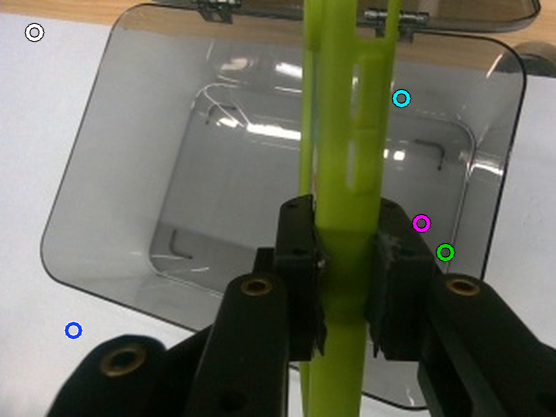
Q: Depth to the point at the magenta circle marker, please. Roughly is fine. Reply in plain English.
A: The depth is 257 mm.
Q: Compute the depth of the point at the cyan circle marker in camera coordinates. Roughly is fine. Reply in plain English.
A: About 273 mm.
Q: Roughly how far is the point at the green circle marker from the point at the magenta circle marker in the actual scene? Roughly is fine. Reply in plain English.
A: The distance is about 25 mm.
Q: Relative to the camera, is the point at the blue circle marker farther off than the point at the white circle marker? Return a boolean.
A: False
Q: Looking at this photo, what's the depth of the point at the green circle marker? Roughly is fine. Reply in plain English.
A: Its depth is about 250 mm.
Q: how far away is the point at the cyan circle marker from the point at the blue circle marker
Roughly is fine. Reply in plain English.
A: My estimate is 325 mm.
